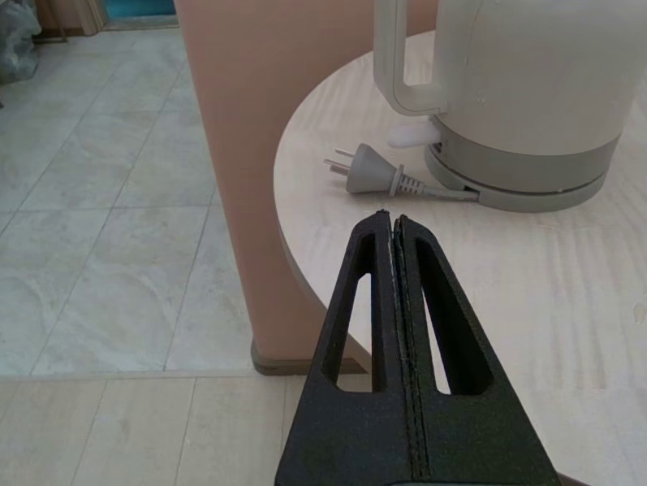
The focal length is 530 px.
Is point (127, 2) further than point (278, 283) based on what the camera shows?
Yes

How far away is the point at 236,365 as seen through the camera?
4.031 feet

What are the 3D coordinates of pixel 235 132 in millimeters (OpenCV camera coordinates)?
(-132, -165, 807)

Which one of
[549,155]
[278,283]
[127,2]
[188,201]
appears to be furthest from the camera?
[127,2]

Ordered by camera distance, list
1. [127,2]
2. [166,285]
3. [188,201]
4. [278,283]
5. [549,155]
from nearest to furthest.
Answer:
[549,155]
[278,283]
[166,285]
[188,201]
[127,2]

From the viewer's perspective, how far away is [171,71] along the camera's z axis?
94.09 inches

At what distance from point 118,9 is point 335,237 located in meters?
3.06

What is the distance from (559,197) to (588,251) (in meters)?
0.05

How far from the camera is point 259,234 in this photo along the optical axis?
37.14 inches

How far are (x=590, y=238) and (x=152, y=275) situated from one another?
4.179ft

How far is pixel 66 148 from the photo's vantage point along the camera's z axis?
196.1 cm

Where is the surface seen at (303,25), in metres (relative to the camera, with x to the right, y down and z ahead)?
(-0.026, -0.282, 0.697)

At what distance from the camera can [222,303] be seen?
1.37 metres

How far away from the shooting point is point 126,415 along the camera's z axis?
45.34 inches

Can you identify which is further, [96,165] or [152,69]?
[152,69]

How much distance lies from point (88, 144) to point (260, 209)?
4.403ft

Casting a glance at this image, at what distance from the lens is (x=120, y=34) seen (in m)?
2.71

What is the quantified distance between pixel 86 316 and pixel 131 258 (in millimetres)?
216

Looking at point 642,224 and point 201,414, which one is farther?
point 201,414

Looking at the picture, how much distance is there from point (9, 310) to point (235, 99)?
99.6 centimetres

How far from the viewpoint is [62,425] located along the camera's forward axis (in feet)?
3.76

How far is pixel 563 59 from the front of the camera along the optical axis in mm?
317

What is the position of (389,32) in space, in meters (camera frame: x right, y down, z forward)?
(0.042, -0.132, 0.336)
